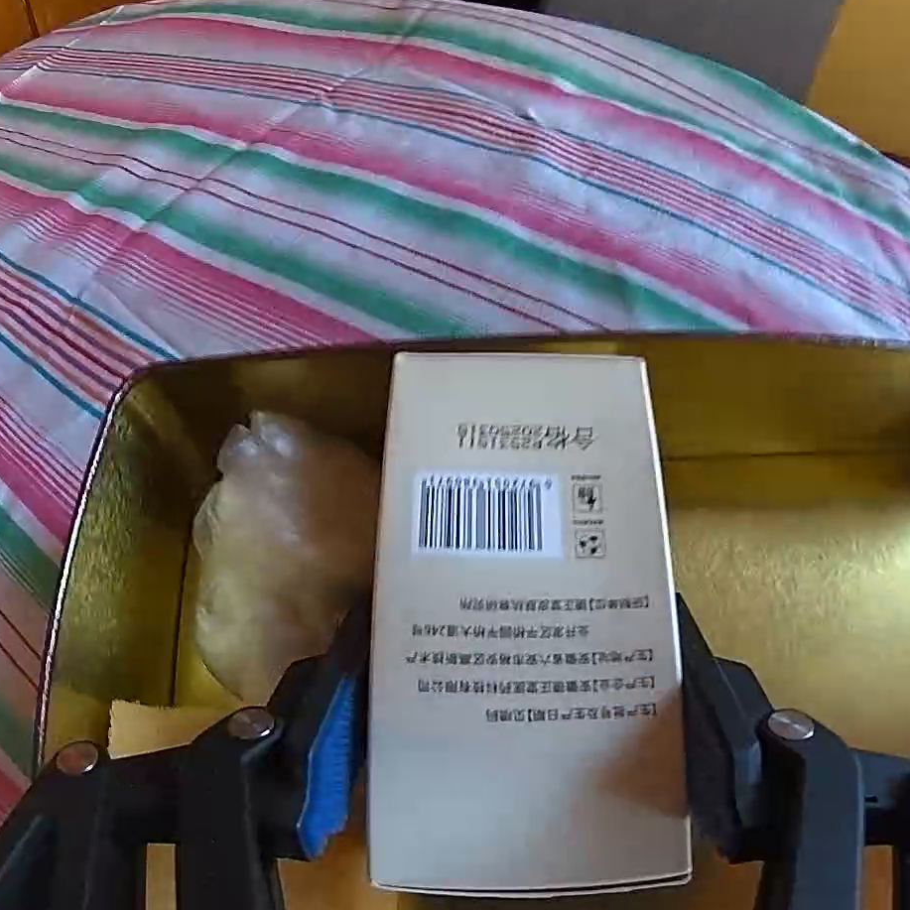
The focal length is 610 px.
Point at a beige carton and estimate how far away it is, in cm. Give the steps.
Pixel: (523, 625)
Opposite edges: (371, 626), (678, 626)
Apparent span = 678 − 371 = 307 px
True span ≈ 4.9 cm
Distance = focal length × true span ÷ apparent span = 610 × 4.9 ÷ 307 = 9.7 cm
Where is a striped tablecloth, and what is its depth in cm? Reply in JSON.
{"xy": [230, 197], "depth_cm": 21.8}
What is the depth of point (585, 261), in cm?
20.9
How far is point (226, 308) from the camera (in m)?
0.190
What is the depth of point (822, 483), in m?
0.167
